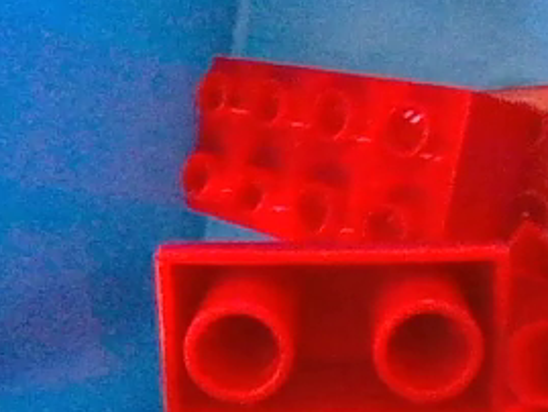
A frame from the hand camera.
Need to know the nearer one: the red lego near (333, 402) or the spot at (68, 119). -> The red lego near (333, 402) sits closer.
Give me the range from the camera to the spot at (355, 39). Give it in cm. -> About 17.2 cm.
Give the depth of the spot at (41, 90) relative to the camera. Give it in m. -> Looks like 0.111 m.
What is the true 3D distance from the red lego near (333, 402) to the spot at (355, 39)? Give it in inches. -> The distance is about 4.5 in.
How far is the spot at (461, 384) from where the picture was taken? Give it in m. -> Close to 0.066 m.
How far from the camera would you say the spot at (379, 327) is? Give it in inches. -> Somewhere near 2.6 in.
